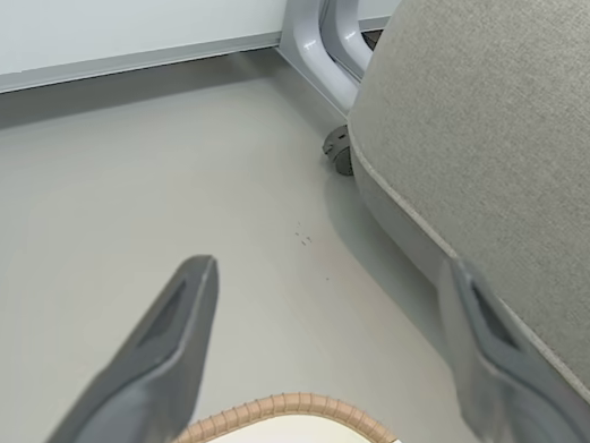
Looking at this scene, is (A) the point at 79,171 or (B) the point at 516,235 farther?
(A) the point at 79,171

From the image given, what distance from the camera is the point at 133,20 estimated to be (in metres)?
0.58

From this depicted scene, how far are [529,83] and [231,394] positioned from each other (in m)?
0.33

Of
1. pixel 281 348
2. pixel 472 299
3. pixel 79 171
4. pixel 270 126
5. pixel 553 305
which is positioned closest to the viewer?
pixel 472 299

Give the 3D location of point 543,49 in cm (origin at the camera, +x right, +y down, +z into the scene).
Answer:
(16.3, -11.3, 36.1)

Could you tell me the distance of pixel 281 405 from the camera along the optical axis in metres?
0.30

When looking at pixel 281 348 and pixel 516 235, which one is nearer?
pixel 516 235

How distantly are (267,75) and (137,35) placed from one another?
219 mm

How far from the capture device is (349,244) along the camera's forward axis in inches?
23.68

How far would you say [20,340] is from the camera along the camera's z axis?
45.0 cm

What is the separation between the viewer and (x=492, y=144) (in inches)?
15.63

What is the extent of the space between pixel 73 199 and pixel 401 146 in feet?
1.06

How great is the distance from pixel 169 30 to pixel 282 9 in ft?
0.50

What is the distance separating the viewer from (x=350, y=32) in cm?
73.6

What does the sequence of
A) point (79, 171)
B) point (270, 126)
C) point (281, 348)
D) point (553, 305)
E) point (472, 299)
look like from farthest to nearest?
point (270, 126)
point (79, 171)
point (281, 348)
point (553, 305)
point (472, 299)

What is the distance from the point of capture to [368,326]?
1.755ft

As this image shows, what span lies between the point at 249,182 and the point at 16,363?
300 millimetres

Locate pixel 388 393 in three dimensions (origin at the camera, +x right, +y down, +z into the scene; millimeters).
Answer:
(86, 155, 491)

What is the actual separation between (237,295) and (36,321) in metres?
0.17

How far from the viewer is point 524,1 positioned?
14.57 inches

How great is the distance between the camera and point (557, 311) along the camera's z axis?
0.39 meters

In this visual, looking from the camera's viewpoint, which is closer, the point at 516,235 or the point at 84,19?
the point at 516,235

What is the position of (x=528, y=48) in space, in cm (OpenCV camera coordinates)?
(15.6, -11.6, 36.7)
